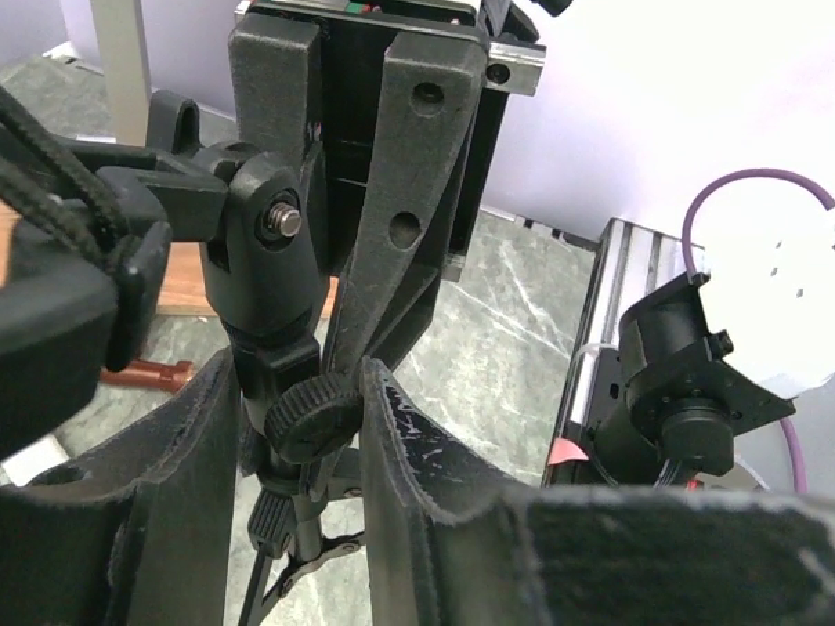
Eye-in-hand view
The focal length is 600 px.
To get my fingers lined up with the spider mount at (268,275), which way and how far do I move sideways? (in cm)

Left by 0.6 centimeters.

